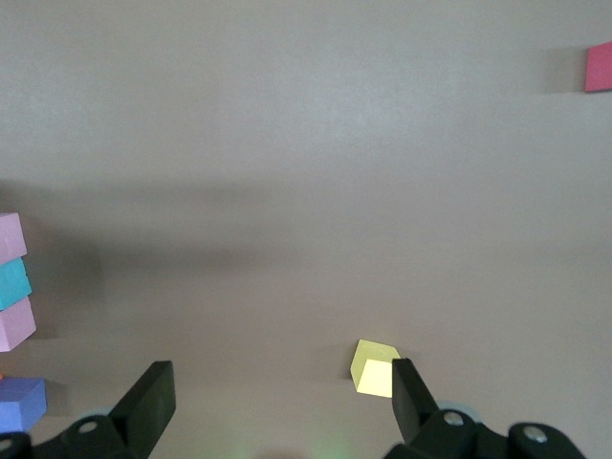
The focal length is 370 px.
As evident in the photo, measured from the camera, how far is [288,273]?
0.577 m

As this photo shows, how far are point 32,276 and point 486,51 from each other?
0.743 meters

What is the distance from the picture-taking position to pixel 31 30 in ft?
1.561

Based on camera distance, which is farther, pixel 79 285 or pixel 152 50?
pixel 79 285

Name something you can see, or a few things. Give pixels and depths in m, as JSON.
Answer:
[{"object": "yellow block", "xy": [375, 368], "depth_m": 0.562}]

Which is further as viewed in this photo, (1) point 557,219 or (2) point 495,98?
(1) point 557,219

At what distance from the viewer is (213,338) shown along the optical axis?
0.596 metres

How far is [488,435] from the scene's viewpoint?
104mm

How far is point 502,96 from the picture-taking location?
20.92 inches

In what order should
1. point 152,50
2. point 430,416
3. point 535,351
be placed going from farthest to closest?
point 535,351
point 152,50
point 430,416

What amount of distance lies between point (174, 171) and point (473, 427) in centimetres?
51.0

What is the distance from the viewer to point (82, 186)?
527 mm

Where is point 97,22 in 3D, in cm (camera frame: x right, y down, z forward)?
(-27.6, -27.2, 47.8)

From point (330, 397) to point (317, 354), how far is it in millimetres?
88

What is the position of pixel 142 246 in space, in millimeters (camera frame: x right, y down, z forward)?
(-248, 23, 553)

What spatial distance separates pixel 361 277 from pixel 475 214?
202 mm

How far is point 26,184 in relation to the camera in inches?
20.53

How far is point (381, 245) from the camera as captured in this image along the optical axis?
0.575 m
